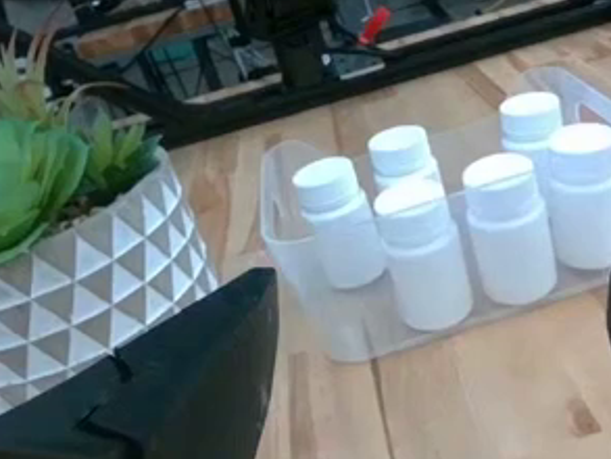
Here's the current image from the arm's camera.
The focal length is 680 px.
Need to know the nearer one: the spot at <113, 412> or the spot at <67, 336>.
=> the spot at <113, 412>
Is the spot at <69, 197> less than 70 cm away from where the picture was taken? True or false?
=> true
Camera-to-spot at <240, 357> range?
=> 9.0 cm
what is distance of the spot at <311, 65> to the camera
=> 73.4 cm
